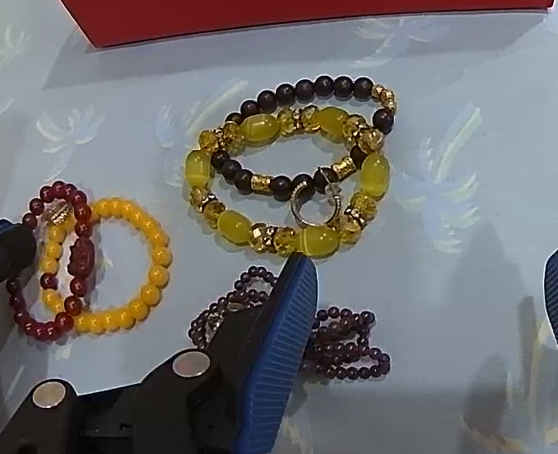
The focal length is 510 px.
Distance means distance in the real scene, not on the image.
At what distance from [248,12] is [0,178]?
6.38 inches

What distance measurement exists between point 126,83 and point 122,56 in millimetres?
22

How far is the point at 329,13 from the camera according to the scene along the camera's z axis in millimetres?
211

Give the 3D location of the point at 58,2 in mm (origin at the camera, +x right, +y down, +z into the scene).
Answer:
(-166, -143, 313)

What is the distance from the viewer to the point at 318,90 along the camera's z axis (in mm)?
199

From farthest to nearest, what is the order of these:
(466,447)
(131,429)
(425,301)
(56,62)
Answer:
1. (56,62)
2. (425,301)
3. (466,447)
4. (131,429)

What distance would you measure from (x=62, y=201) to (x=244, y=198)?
0.092 meters

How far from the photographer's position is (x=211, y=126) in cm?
21.3

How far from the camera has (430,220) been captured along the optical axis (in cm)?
16.4

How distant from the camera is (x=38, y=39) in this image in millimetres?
299

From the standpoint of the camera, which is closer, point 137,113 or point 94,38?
point 137,113

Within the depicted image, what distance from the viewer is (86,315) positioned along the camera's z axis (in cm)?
19.2

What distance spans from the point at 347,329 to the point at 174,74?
0.149 metres

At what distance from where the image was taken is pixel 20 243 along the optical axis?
7.95 inches

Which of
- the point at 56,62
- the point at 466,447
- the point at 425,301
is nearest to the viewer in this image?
the point at 466,447

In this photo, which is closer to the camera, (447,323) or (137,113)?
(447,323)

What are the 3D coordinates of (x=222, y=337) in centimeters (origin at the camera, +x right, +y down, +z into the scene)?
(-1.1, 2.1, 9.6)

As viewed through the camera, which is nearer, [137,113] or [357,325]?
[357,325]

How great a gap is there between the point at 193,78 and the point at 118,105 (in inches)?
1.68

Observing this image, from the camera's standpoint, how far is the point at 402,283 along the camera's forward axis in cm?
15.9

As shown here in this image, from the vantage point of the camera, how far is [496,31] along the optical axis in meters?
0.185

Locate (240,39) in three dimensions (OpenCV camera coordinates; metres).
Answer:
(-0.021, -0.086, 0.230)

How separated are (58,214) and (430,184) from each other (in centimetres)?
16.2
